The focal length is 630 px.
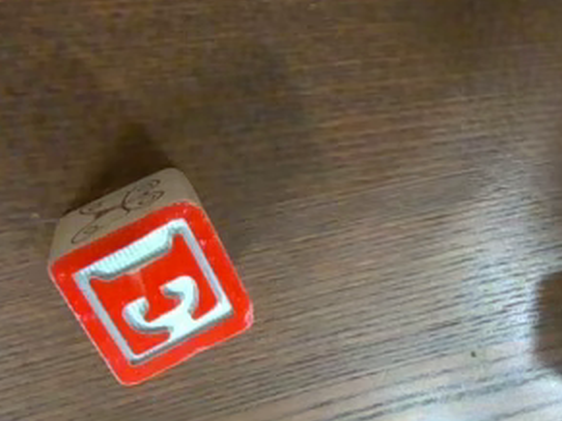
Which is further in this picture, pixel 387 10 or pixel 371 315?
pixel 371 315

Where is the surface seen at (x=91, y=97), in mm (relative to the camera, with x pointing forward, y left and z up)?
(140, 40, 24)

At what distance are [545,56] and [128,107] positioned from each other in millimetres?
106

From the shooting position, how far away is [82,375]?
155 millimetres

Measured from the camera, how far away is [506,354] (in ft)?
0.609

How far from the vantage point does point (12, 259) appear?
14.5 centimetres

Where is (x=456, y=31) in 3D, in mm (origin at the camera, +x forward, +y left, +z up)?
(155, -44, 44)

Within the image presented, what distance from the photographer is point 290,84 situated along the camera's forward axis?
0.489 ft

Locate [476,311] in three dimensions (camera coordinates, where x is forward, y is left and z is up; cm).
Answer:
(17.8, -5.7, -3.0)

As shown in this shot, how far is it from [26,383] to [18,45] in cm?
7.7

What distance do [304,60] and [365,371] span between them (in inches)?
3.41

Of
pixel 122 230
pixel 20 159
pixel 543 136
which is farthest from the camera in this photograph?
pixel 543 136

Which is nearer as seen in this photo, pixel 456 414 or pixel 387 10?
pixel 387 10

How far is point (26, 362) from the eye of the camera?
15.1 cm

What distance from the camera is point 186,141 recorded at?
5.79 inches

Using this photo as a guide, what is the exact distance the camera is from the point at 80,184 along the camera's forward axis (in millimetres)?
144

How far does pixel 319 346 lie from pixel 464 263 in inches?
1.86

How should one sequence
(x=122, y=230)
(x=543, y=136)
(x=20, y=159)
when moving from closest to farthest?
(x=122, y=230) < (x=20, y=159) < (x=543, y=136)

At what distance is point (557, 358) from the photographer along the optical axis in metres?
0.191

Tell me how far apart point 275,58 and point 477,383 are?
4.49 inches

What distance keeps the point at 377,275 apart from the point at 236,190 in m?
0.045

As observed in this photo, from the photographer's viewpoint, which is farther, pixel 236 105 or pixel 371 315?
pixel 371 315

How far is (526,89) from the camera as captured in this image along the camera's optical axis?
164 millimetres
